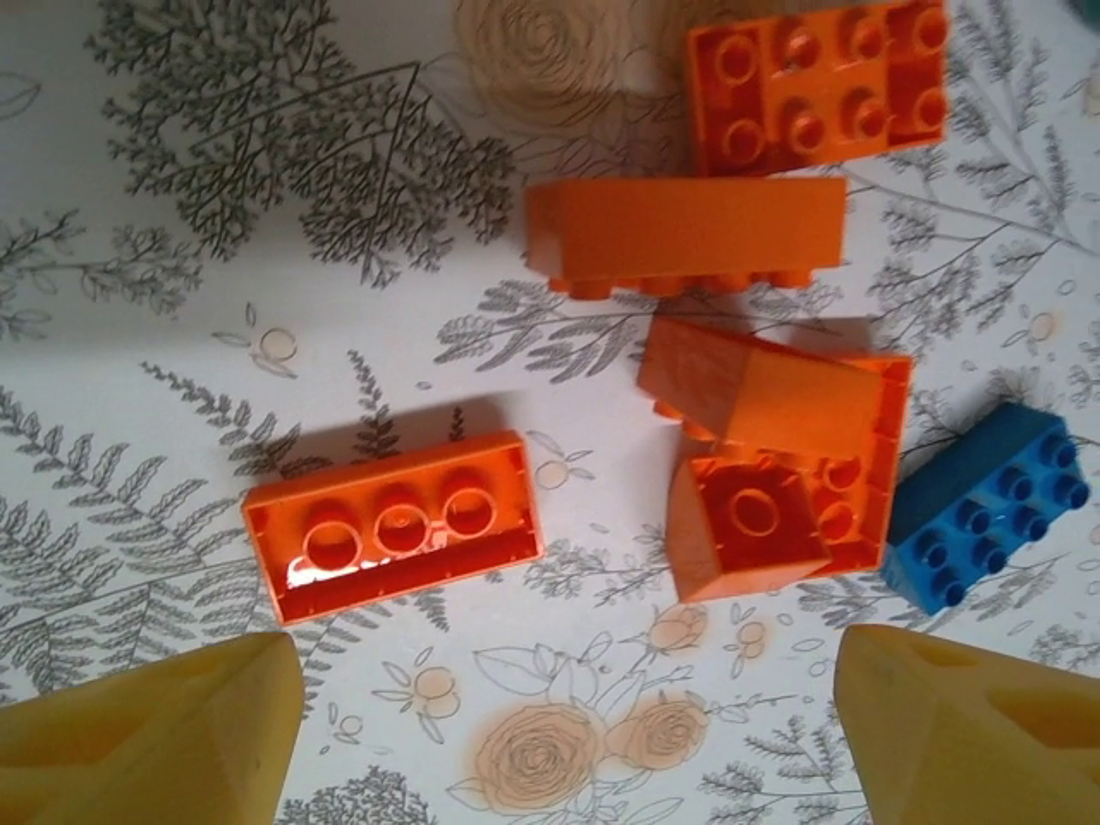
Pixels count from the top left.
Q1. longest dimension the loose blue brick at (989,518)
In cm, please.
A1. approximately 7 centimetres

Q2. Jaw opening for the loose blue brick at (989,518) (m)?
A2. approximately 0.04 metres

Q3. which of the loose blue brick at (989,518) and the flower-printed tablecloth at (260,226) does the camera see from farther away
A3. the loose blue brick

